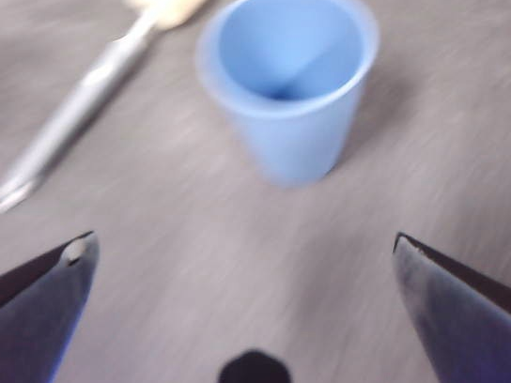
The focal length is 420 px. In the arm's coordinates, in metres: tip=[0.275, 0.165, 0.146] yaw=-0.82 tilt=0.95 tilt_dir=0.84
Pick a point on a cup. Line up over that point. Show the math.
Cup: pixel (289, 78)
Where the gripper would land: (271, 329)
Error right in the picture ≈ 0.018 m
Error up in the picture ≈ 0.141 m
Picture right, in the arm's axes = (cos(yaw), sin(yaw)) = (cos(-0.82), sin(-0.82)) = (0.682, -0.731)
Picture up, in the arm's axes = (-sin(yaw), cos(yaw)) = (0.731, 0.682)
Move = error right × picture right + error up × picture up = 0.018 × (0.682, -0.731) + 0.141 × (0.731, 0.682) = (0.115, 0.083) m
Target = tip + move = (0.275, 0.165) + (0.115, 0.083) = (0.390, 0.248) m
Distance to move = √(0.115² + 0.083²) = 0.142 m
Lined up to begin with (within 0.02 m)? 0.142 ≥ 0.02, so no
